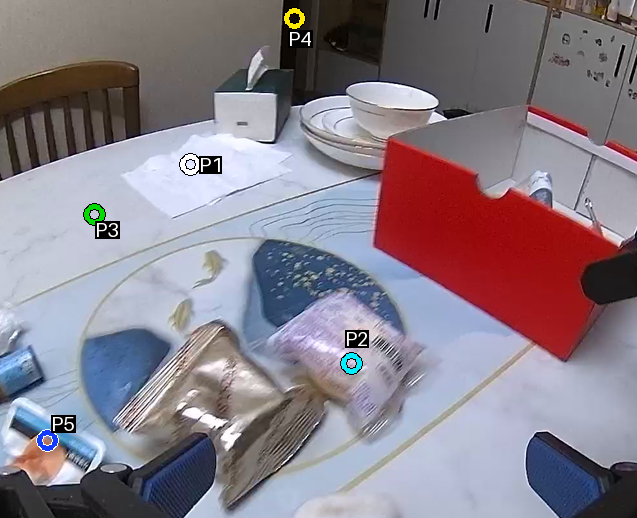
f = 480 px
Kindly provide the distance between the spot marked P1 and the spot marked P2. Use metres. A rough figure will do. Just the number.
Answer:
0.40
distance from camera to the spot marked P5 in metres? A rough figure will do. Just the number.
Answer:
0.24
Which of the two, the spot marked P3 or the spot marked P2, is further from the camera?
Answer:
spot marked P3
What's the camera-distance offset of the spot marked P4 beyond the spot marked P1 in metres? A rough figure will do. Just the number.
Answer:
2.52
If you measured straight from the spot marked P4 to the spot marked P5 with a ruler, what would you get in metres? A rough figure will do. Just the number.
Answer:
3.38
